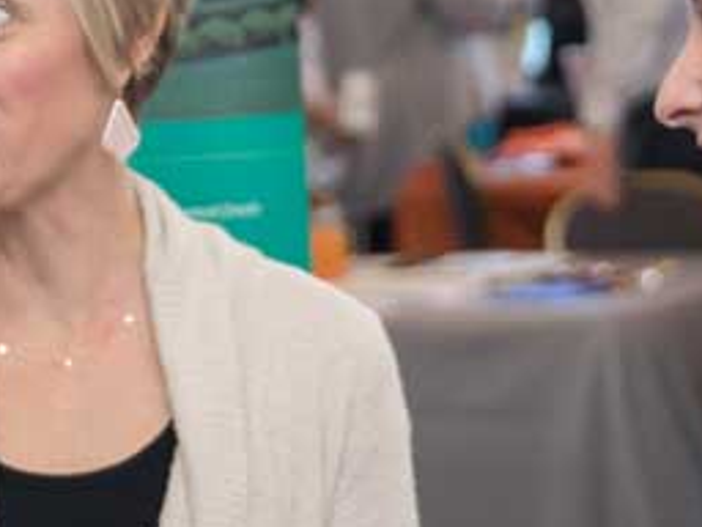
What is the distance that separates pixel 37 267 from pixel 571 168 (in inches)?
237

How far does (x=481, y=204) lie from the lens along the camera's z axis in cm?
784

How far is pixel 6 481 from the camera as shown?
93.0 inches

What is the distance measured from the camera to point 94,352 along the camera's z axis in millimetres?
2457

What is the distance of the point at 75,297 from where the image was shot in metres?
2.48

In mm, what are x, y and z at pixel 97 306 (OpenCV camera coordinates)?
(-215, 36, 2480)

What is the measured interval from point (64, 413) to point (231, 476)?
0.54ft

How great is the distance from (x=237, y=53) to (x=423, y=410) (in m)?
2.33

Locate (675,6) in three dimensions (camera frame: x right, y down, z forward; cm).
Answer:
(79, -63, 732)

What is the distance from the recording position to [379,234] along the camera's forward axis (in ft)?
27.8

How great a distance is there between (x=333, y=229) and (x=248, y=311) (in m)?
3.39

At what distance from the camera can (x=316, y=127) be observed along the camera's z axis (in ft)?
26.3

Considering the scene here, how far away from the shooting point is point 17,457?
7.82ft

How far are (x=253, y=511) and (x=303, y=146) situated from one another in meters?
1.08

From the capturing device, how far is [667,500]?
5.49 meters

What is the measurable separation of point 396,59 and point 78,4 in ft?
18.5

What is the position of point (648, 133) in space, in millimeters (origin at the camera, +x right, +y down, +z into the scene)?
(756, -335, 7647)

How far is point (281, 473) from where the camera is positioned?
2374 millimetres
